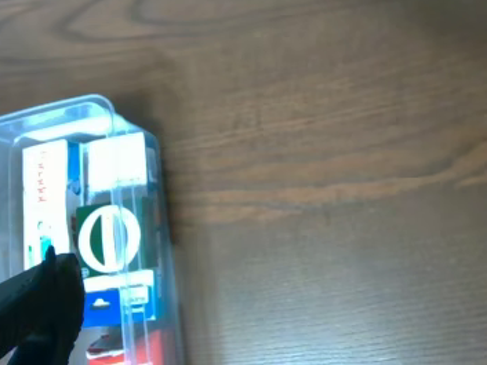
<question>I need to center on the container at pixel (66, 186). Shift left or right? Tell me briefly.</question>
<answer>Left, I think.</answer>
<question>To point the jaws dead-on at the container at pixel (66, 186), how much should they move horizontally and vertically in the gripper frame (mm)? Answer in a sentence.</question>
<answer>You'd move 212 mm left and 140 mm down.</answer>
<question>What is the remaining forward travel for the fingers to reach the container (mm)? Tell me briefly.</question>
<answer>265 mm forward.</answer>
